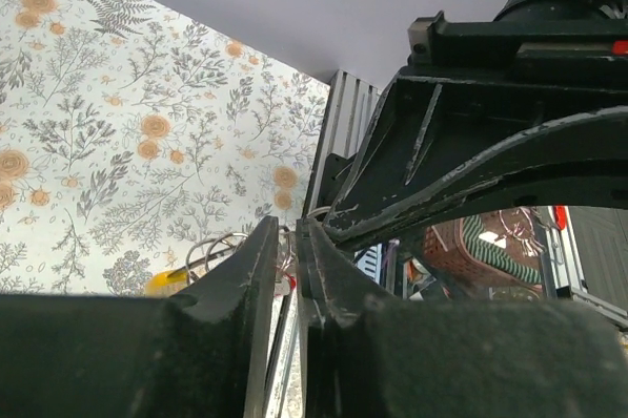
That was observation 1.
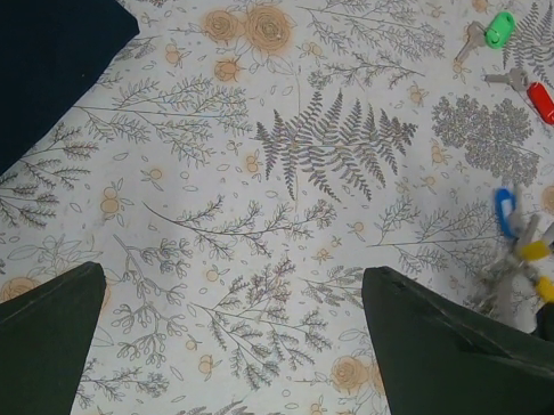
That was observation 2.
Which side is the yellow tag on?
right
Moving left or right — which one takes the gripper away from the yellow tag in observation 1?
right
